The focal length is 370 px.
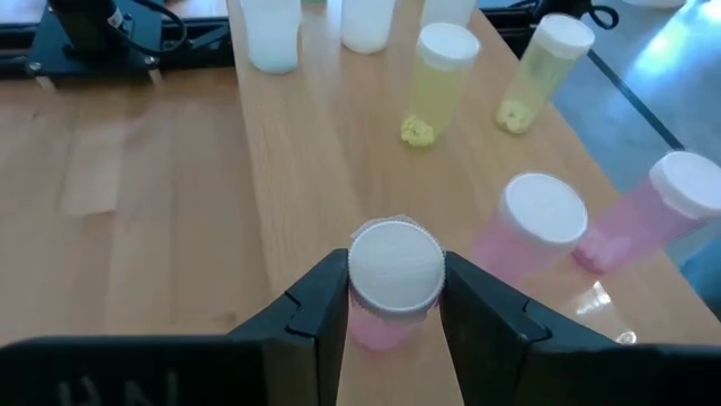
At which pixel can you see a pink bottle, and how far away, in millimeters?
(388,281), 94 millimeters

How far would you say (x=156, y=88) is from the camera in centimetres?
41.2

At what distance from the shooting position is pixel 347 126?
20.8 cm

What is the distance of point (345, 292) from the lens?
0.287 ft

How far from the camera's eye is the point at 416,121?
0.197 meters

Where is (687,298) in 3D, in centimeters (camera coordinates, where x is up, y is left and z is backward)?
(-4.3, -15.3, -17.0)

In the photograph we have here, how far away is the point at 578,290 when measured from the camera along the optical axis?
0.168m

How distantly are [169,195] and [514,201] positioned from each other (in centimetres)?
31.9

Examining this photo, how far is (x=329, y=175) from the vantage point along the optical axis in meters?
0.188

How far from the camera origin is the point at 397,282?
0.310 ft

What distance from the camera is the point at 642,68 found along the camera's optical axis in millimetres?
2057

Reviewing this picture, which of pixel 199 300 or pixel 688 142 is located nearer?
pixel 199 300

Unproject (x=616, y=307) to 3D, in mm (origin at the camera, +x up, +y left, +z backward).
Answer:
(-46, -116, -165)

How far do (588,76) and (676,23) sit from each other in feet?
3.646

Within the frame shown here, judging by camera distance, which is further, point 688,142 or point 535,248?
point 688,142

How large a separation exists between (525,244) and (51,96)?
0.491 meters

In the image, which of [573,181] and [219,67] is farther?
[219,67]

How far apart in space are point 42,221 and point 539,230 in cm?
38.5
